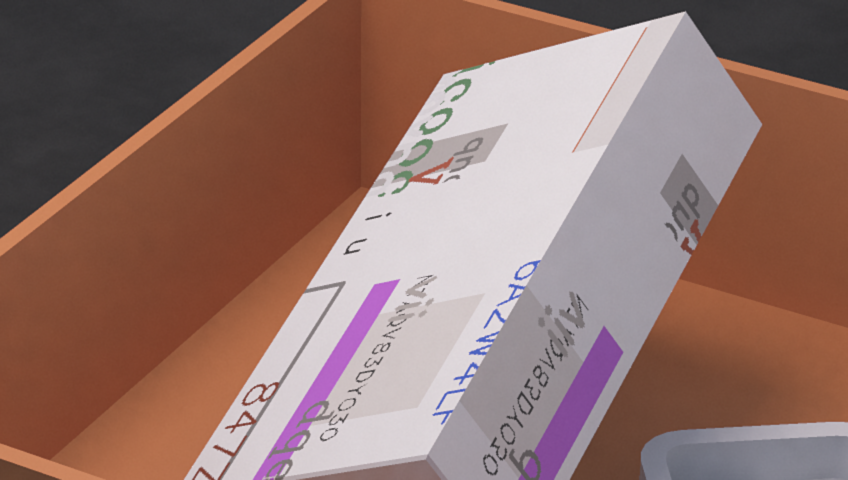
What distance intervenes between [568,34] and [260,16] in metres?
0.192

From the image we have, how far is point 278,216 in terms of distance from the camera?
3.180 feet

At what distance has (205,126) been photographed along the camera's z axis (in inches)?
36.07

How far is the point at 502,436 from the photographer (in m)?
0.782

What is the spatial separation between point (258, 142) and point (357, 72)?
0.185ft

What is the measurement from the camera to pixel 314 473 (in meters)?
0.787

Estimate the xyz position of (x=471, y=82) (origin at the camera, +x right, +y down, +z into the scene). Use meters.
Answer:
(0.013, -0.043, 0.903)

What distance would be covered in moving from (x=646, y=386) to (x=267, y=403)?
0.137m

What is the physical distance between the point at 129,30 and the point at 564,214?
32.6cm

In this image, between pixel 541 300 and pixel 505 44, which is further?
pixel 505 44

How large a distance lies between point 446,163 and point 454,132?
15 millimetres

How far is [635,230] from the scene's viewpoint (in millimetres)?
831

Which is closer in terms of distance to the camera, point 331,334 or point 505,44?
point 331,334

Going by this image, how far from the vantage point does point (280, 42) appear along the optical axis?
94.2 centimetres

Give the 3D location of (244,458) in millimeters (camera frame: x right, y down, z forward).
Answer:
(-44, 53, 812)

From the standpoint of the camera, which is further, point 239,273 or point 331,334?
point 239,273

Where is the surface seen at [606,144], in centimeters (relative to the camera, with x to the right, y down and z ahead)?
(4.5, -2.4, 82.9)

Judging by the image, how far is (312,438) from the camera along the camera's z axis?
0.800 meters

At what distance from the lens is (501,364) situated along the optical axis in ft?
2.580

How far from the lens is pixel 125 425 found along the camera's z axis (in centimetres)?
90.2

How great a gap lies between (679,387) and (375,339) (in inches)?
5.15
